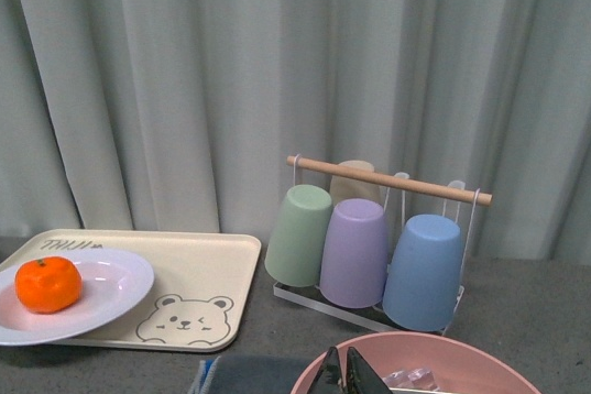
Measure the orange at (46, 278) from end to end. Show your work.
True span ≈ 7.0 cm
Opposite edges: (43, 258), (53, 312)
Apparent span = √((53 - 43)² + (312 - 258)²) = 55 px
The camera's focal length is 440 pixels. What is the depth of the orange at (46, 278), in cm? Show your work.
Depth = focal length · true span / apparent span = 440 · 7.0 / 55 = 56.0 cm
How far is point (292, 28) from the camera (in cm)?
54.5
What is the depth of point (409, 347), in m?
0.389
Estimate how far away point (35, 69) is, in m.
0.612
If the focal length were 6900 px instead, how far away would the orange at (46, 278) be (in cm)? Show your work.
Depth = focal length · true span / apparent span = 6900 · 7.0 / 55 = 878.2 cm
